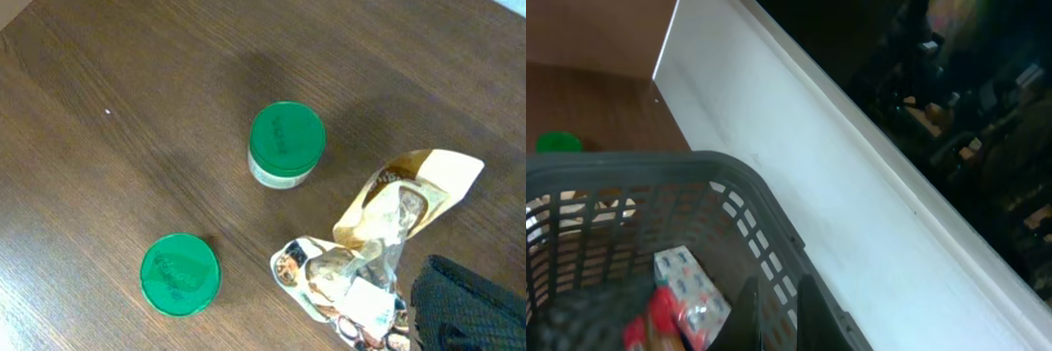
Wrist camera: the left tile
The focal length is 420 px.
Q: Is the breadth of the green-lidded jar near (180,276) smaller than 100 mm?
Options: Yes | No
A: Yes
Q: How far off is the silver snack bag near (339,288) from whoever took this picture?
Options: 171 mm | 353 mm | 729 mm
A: 353 mm
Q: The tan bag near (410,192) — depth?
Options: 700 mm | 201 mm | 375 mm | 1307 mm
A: 375 mm
